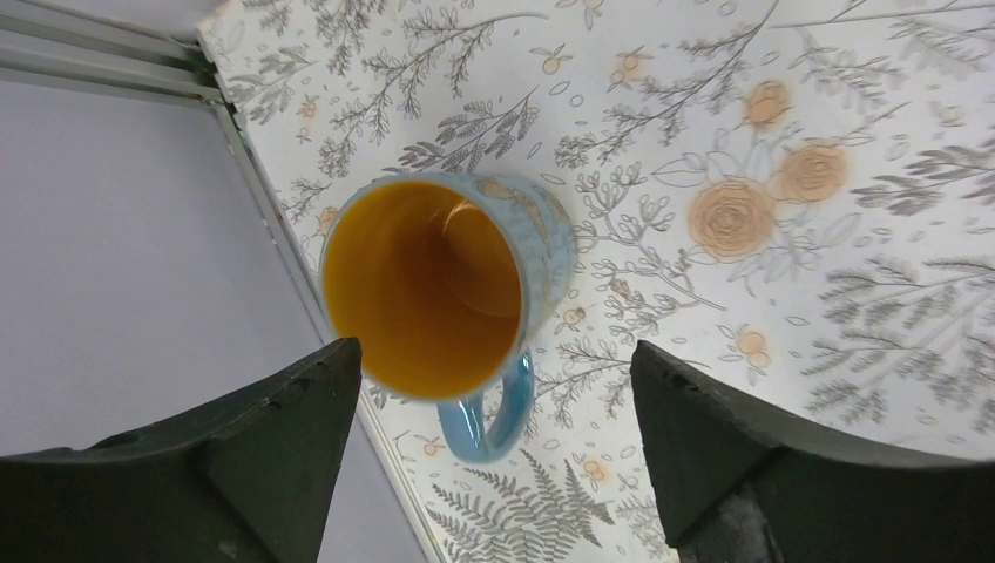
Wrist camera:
Which of the frame rail near (271,223) or the light blue mug near (534,239) would come nearer the other if slid leftward in the camera's view?
a) the light blue mug b) the frame rail
a)
Which fits the blank to make this true, closer to or farther from: 'the light blue mug near (534,239) is ___ the camera than the frame rail near (271,223)'?
a) closer to b) farther from
a)
If the camera had to dodge the frame rail near (271,223), which way should it dodge, right or left?
a) right b) left
a)
